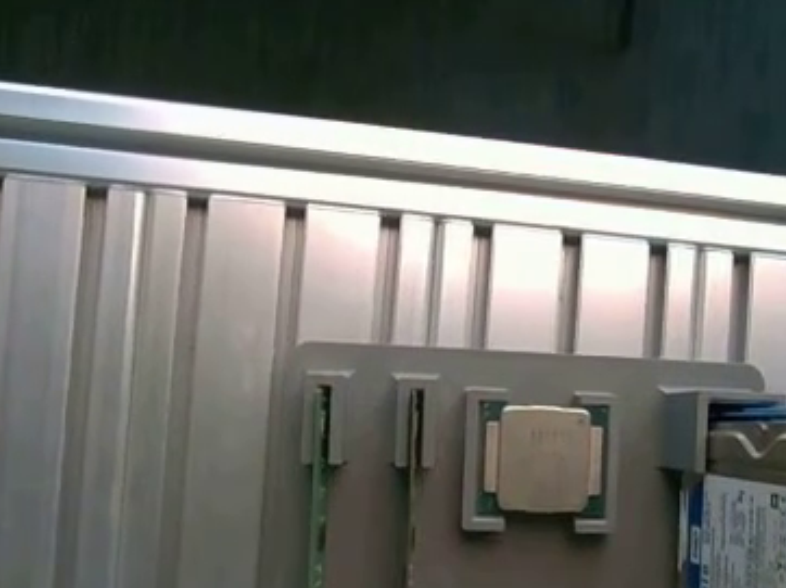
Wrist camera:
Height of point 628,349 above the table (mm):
0
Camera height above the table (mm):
367
